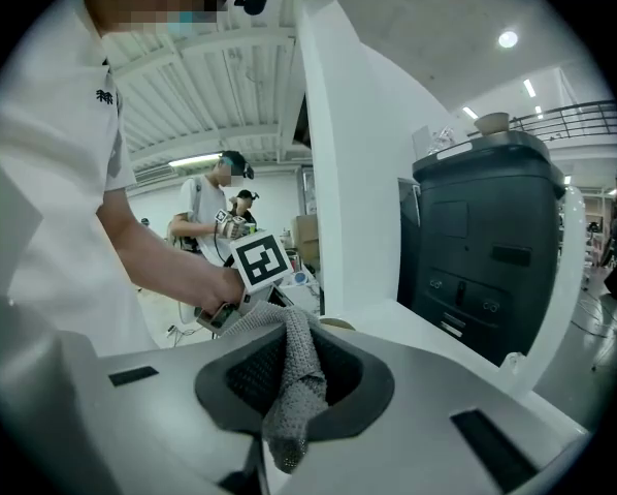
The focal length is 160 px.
what is distance of point x=369, y=301 to the camera
Answer in a sentence. -> It's roughly 538 mm from the lens.
In this image, is point x=238, y=264 over 390 mm away from the camera? True or false? -> false
Which is at a greater distance from the camera, point x=219, y=311 or point x=366, y=274? Answer in a sentence. -> Point x=366, y=274 is the farther one.
Depth of point x=327, y=304 from the viewer? Answer in a sentence. -> I'd say 693 mm.
What's the distance from my viewpoint to point x=316, y=148? Tell me briefly. -> 613 mm.
the depth at point x=385, y=344? Answer in a sentence. -> I'd say 67 mm.
